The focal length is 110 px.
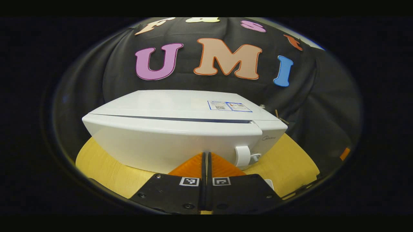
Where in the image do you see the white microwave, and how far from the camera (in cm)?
(180, 129), 12.5 cm

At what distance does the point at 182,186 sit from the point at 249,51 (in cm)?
62.8

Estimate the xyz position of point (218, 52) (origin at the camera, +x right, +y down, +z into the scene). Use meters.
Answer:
(0.057, -0.373, 0.426)

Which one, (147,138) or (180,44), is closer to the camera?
(147,138)

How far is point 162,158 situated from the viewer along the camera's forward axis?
0.521 feet

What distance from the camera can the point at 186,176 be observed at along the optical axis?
0.084m

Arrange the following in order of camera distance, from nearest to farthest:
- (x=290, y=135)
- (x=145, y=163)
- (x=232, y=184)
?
1. (x=232, y=184)
2. (x=145, y=163)
3. (x=290, y=135)

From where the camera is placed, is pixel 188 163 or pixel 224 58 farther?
pixel 224 58

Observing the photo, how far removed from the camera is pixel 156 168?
0.631ft

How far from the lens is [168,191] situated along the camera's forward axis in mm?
55

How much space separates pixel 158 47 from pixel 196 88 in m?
0.356

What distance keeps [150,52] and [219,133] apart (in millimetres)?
597

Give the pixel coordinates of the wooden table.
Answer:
(109,170)

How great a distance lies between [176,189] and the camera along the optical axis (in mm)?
58

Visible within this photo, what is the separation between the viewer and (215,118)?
6.17 inches

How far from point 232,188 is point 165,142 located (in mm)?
106

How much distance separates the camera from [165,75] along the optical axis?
1.557 ft

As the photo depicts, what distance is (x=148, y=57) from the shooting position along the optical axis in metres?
0.407

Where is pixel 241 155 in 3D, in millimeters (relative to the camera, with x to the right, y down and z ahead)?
(51, 65, 138)
